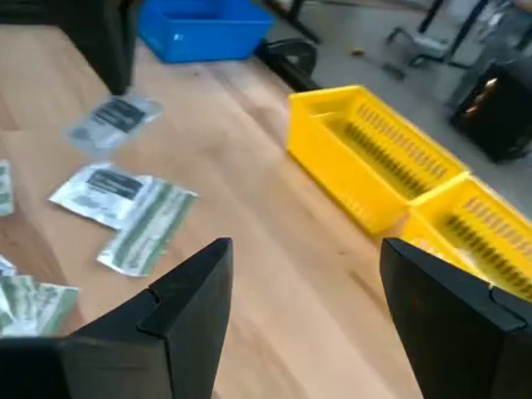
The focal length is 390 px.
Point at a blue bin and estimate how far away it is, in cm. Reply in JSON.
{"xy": [204, 24], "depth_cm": 43.1}
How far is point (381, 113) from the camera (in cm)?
40.8
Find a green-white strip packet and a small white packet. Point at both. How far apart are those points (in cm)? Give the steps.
Green-white strip packet: pixel (132, 250), depth: about 25.6 cm
Small white packet: pixel (114, 120), depth: about 24.7 cm
Offset in the image plane: about 8.5 cm
Depth offset = 25.6 - 24.7 = 0.9 cm
Distance = sqrt(offset in the image plane^2 + depth offset^2) = sqrt(8.5^2 + 0.9^2) = 8.5 cm
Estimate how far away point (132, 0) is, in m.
0.243
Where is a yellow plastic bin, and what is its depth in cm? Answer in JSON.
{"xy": [370, 174], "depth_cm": 31.1}
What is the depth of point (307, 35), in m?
3.096
